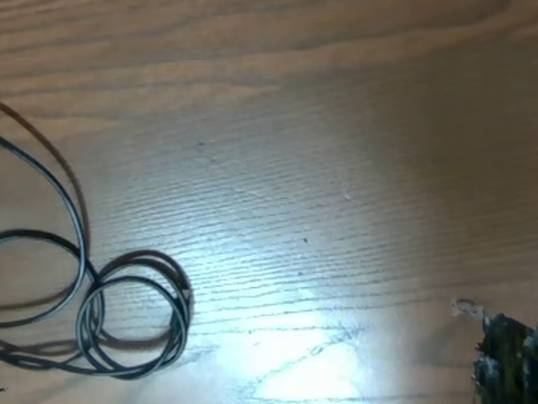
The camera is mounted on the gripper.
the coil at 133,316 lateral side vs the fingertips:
left
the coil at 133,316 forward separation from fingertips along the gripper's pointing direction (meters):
0.229
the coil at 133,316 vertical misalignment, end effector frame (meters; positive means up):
-0.173
